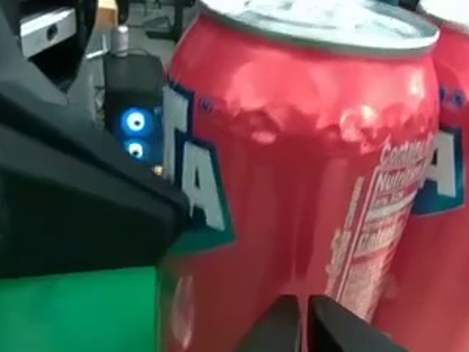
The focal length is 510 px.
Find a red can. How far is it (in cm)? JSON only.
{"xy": [300, 96], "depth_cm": 9.4}
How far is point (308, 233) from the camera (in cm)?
10.6
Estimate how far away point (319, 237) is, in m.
0.107
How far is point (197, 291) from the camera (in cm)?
11.8
